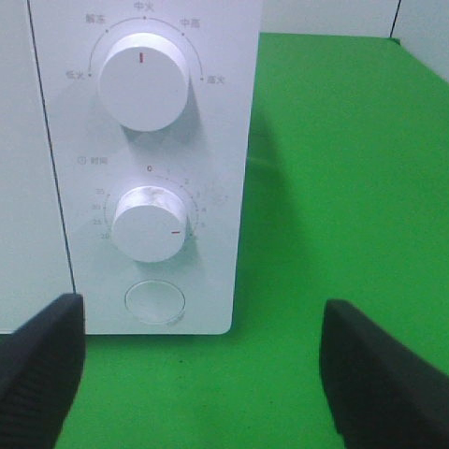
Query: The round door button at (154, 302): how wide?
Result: Best guess: 3.4 centimeters.
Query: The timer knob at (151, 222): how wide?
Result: Best guess: 3.6 centimeters.
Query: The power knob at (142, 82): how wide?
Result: Best guess: 3.5 centimeters.
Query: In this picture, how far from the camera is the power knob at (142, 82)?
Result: 18.8 centimeters from the camera.
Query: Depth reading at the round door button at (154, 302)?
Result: The depth is 27.5 centimeters.
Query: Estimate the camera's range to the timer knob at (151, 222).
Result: That's 22.6 centimeters.
